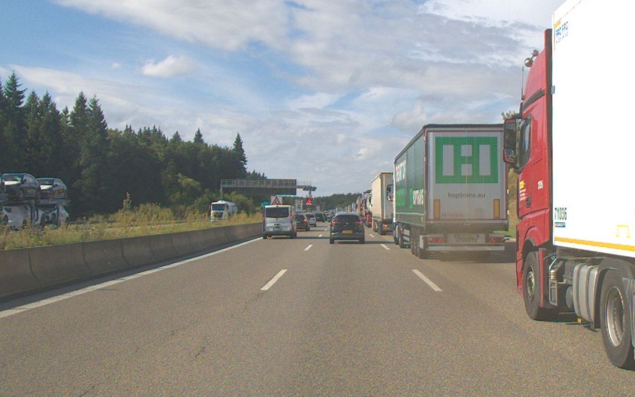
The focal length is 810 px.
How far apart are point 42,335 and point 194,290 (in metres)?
6.01

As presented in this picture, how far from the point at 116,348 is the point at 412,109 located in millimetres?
16617

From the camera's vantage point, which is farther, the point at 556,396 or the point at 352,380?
the point at 352,380

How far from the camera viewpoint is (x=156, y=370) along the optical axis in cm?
807

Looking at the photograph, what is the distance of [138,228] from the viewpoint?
2868 centimetres

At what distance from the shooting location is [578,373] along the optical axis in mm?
7747

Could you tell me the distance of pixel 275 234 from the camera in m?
49.0

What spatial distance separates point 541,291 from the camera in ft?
37.4

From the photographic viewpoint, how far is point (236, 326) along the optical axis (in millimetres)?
11263

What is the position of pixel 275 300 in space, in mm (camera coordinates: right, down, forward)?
(-740, 1733, 14467)

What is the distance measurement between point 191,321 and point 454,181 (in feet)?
45.9

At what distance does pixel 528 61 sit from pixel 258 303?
19.6 feet

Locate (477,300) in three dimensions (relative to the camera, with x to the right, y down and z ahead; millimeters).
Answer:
(2815, 1698, 14071)

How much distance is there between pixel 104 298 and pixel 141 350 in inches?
238

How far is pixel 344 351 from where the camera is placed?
29.8 feet

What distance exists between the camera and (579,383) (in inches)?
289

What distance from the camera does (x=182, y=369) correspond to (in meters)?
8.10

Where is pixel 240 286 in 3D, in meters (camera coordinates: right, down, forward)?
(-1.61, 1.77, 17.17)

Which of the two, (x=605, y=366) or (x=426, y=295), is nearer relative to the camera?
(x=605, y=366)

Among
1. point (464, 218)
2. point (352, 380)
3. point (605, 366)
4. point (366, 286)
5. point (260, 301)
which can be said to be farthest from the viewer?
point (464, 218)

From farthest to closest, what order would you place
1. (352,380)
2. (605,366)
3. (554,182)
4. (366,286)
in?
(366,286) → (554,182) → (605,366) → (352,380)

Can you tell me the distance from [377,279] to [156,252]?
37.7ft

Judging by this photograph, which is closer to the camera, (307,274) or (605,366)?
(605,366)
